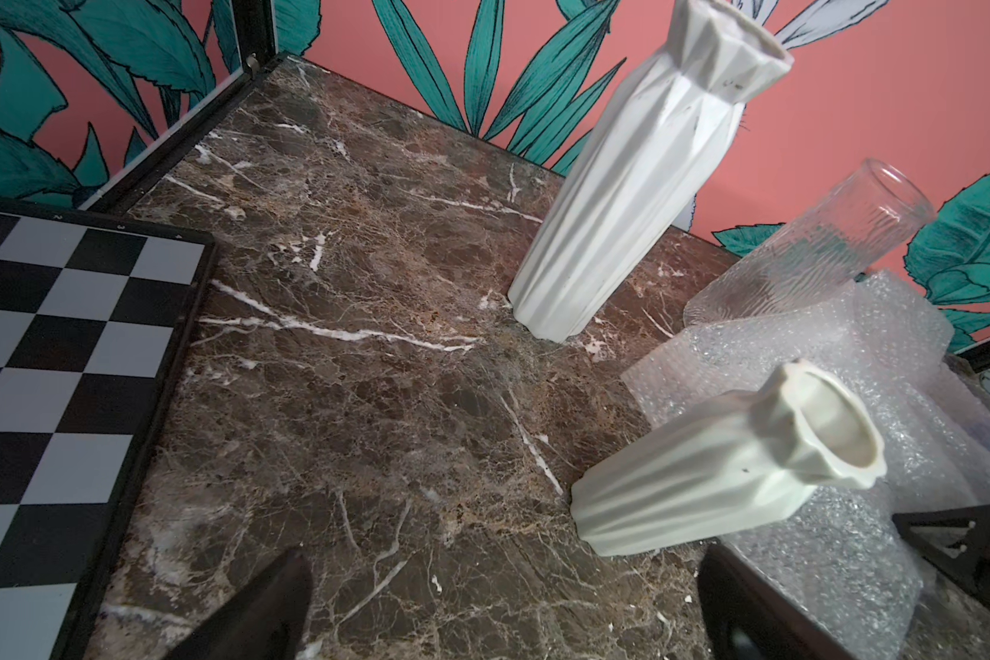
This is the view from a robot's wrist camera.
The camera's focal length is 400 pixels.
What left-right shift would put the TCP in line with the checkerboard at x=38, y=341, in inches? 9.9 inches left.
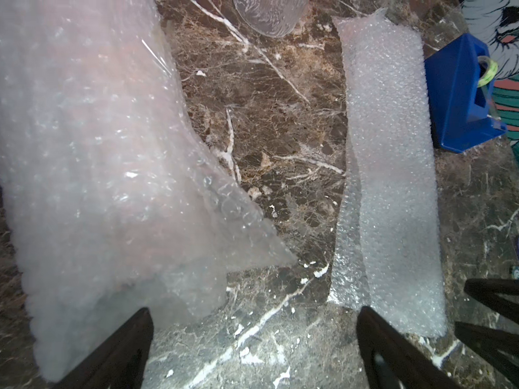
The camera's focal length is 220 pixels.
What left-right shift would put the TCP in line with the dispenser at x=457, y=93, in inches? 12.1 inches right.
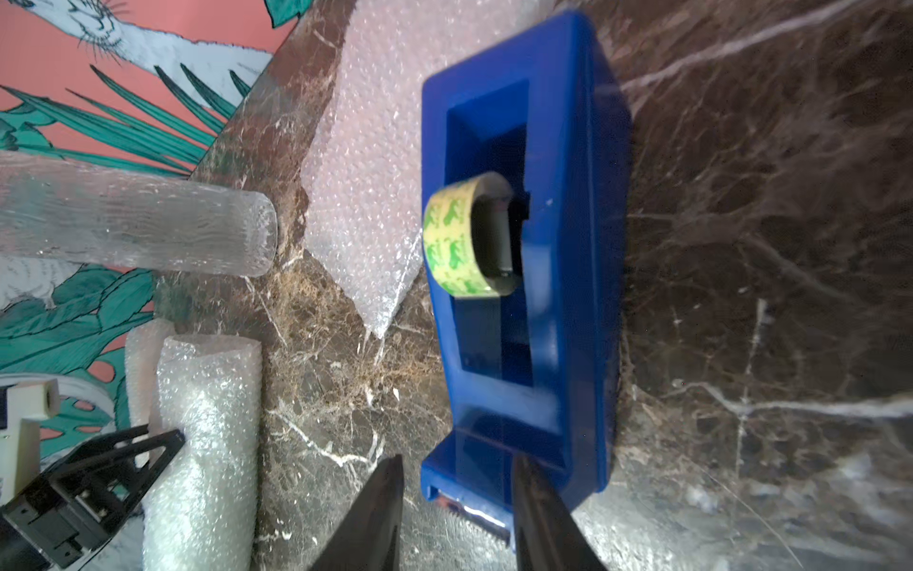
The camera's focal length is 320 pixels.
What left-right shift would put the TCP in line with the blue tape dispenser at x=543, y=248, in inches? 1.0 inches right.
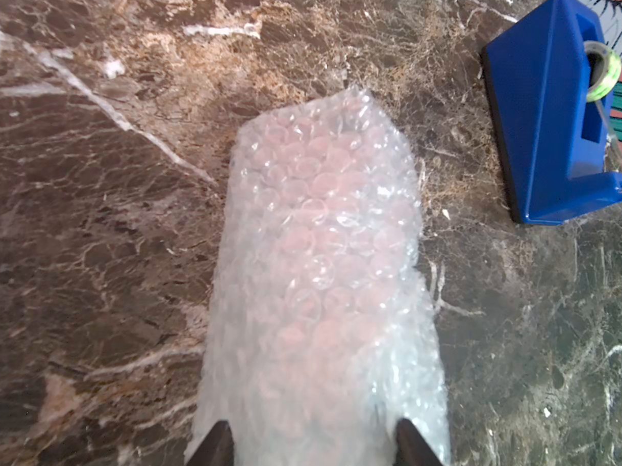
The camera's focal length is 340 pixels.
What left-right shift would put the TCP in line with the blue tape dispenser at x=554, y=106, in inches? 7.0 inches right.
